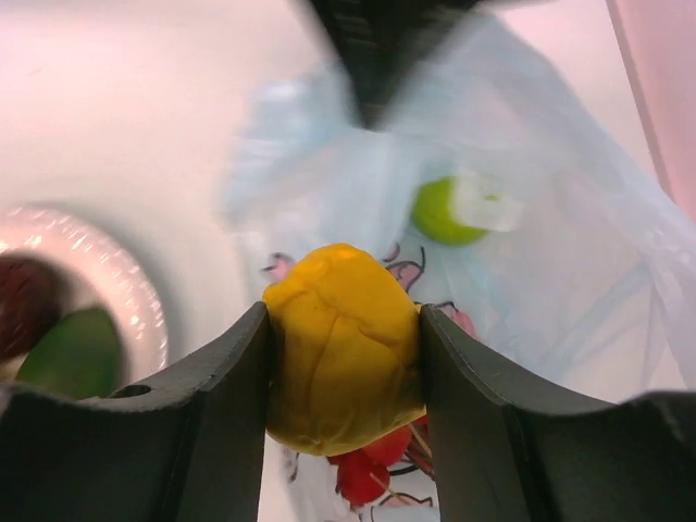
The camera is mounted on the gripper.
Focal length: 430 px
Measured from the camera, the lumpy yellow fruit located at (343, 353) is 0.120 m away.
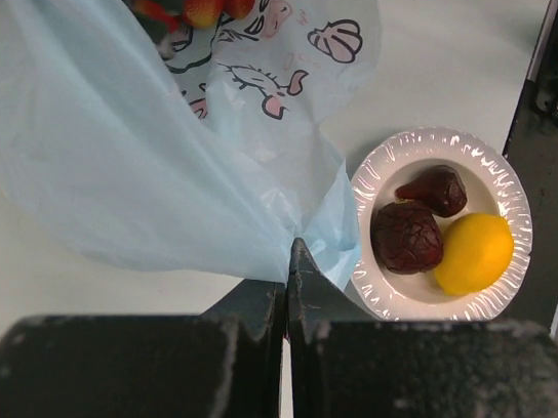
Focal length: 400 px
Measured from the camera, point (89, 264) is 0.368 m away.
